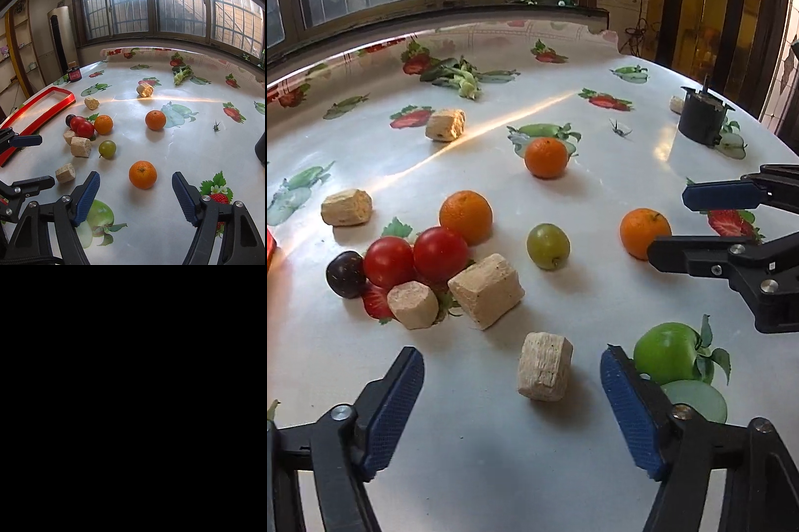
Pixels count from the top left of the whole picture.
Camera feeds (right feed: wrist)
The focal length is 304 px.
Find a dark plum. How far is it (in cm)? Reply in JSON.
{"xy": [346, 274], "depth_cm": 16.2}
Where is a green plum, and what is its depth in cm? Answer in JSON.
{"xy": [548, 246], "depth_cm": 17.4}
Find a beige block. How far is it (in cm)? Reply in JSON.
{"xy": [545, 366], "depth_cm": 12.5}
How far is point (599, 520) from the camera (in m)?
0.099
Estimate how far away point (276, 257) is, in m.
0.199
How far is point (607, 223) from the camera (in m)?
0.213
